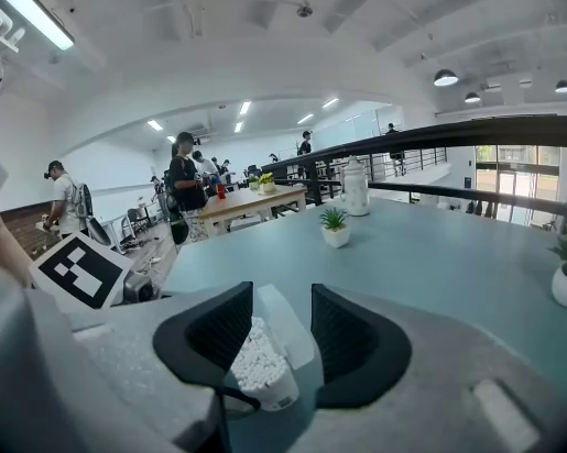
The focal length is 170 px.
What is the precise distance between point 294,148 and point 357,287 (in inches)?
211.85

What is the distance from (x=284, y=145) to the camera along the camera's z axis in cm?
487.6

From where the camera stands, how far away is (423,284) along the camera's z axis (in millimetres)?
214

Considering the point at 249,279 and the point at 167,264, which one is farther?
the point at 167,264

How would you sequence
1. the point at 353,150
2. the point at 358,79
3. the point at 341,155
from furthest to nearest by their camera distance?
the point at 358,79, the point at 341,155, the point at 353,150

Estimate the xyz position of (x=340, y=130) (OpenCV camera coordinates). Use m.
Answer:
(1.904, -3.119, 4.735)

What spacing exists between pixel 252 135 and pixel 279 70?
2.588 metres

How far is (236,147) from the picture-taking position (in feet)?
15.059

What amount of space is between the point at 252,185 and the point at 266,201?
0.880 metres

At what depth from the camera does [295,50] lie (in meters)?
2.060

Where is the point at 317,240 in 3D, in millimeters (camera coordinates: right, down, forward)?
(90, 37, 437)

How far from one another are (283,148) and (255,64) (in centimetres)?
297.5

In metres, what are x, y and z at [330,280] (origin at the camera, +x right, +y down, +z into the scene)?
(0.083, 0.097, 0.287)

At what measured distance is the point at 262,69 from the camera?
203.7 centimetres

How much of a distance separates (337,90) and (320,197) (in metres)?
2.835

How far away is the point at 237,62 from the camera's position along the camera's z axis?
73.45 inches

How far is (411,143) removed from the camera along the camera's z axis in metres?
0.497

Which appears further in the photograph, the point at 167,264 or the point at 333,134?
the point at 333,134

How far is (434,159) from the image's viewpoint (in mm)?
4421

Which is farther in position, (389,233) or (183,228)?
(183,228)

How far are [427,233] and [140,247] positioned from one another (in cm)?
437.0

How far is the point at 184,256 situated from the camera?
1.598ft

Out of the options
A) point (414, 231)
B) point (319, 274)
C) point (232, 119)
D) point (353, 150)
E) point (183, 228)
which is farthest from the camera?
point (232, 119)
